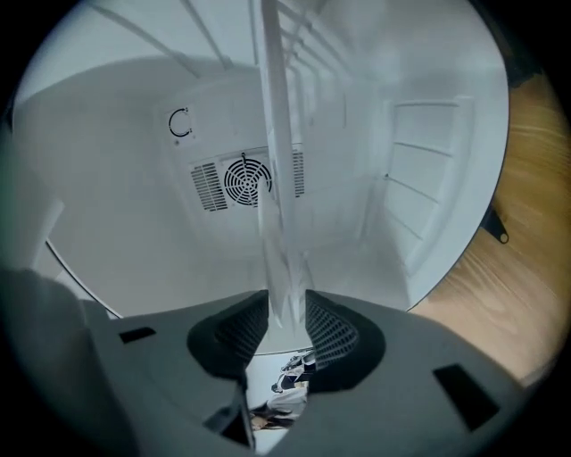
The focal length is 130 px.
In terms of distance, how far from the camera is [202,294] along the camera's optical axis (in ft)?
0.707

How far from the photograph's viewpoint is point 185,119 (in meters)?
0.143

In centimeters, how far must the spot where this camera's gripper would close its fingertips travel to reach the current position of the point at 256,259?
19.9

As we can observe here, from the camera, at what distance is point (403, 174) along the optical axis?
170 mm

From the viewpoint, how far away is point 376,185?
232 millimetres

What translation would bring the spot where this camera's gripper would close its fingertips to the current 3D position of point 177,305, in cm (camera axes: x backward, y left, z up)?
(-4.8, 15.7, -6.8)

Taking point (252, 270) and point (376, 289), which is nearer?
point (376, 289)

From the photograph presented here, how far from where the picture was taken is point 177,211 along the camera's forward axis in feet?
0.662

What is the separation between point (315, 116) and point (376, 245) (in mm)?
275

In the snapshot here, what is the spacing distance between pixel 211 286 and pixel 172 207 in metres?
0.169

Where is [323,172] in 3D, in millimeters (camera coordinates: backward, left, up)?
(-220, -65, 92)

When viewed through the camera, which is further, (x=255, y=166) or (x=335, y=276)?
(x=335, y=276)

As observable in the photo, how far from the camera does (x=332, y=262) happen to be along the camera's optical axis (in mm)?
265

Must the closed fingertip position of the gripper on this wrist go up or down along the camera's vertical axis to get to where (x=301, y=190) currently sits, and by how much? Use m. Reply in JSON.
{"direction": "up", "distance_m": 0.116}

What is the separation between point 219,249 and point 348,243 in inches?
11.65

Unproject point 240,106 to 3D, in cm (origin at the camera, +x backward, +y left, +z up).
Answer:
(-15.0, 6.5, 17.1)

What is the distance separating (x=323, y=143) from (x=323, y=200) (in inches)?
3.99

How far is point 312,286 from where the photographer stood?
0.758ft

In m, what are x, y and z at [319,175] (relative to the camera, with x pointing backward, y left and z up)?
(-0.221, -0.059, 0.088)

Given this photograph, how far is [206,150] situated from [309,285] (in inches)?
11.35

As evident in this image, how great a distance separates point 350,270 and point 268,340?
0.628 ft

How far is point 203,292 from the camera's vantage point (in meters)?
0.219

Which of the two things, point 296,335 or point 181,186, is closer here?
point 296,335

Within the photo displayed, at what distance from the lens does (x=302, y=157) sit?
203 mm

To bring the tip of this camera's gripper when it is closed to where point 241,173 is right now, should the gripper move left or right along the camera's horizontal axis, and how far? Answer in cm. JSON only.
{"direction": "left", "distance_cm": 6.4}
